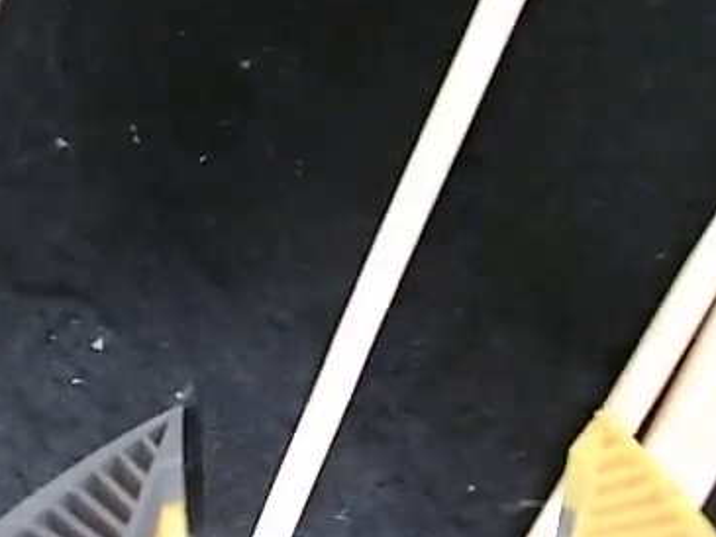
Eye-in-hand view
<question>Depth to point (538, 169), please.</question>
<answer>12.3 centimeters</answer>
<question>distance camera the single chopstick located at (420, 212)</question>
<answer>12.6 centimeters</answer>
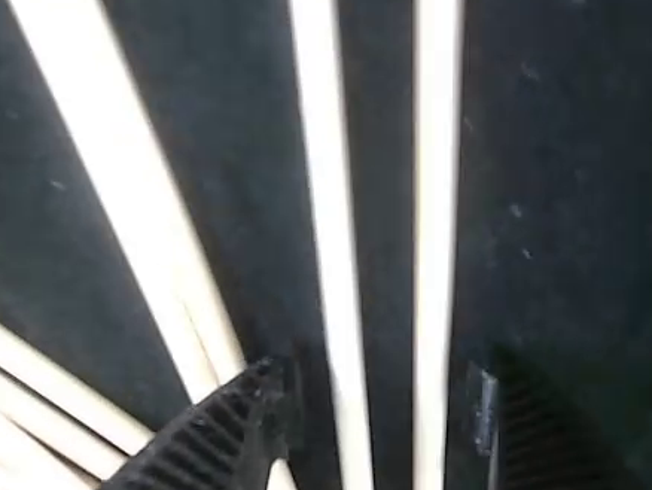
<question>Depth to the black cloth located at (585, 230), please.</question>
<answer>11.1 centimeters</answer>
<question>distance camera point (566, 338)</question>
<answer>12.0 centimeters</answer>
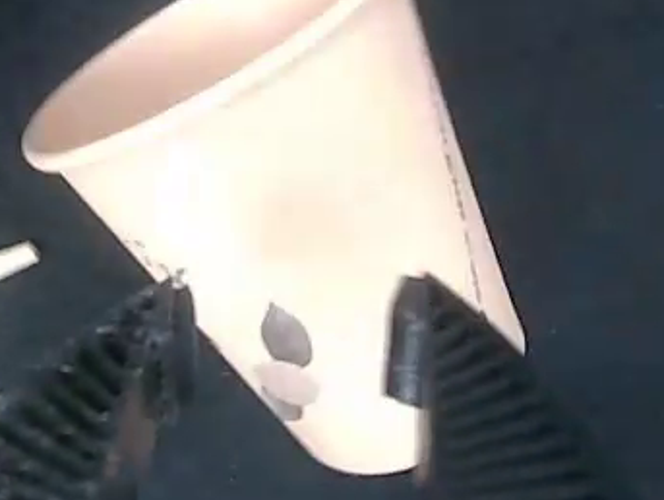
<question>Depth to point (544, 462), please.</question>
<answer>9.8 centimeters</answer>
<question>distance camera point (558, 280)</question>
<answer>21.0 centimeters</answer>
